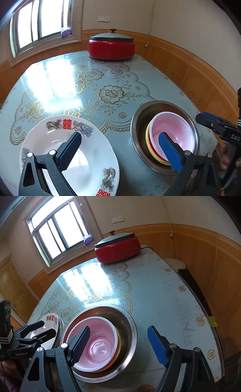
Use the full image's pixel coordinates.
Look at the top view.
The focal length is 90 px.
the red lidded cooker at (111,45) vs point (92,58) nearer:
The red lidded cooker at (111,45)
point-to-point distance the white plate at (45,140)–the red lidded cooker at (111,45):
513 millimetres
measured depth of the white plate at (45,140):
138 millimetres
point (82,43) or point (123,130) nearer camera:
Point (123,130)
